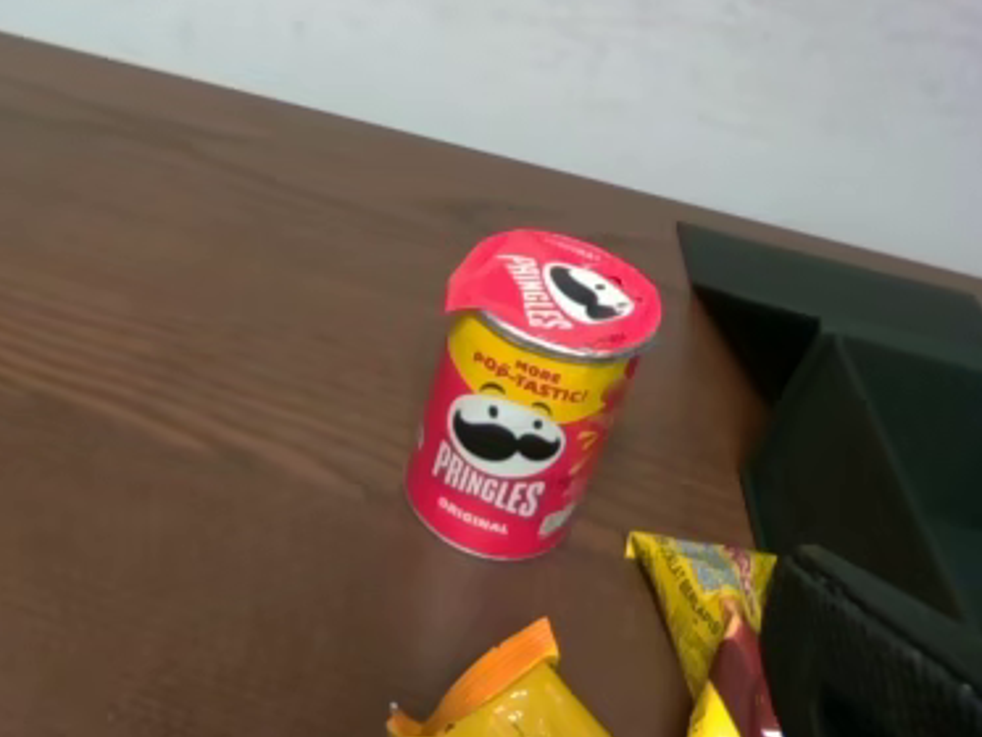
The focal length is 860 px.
> From the middle of the image, which direction, right or left, should a sideways sweep go so that it meets the yellow packet at (709, 577) on its way to the border?
right
> Excluding the object nearer the left edge of the view, which one remains, the can at (551, 309) or the yellow packet at (709, 577)?
the yellow packet
